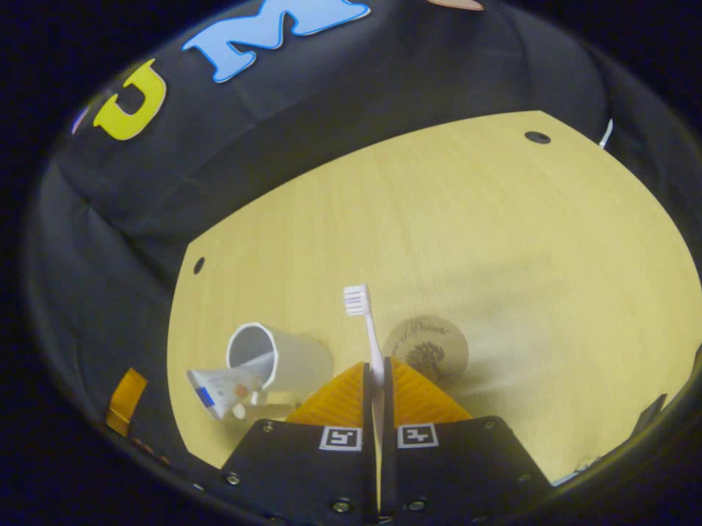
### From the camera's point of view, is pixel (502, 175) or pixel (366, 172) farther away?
Pixel (366, 172).

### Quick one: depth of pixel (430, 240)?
Approx. 0.300 meters.

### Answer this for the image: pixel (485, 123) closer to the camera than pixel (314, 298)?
No.

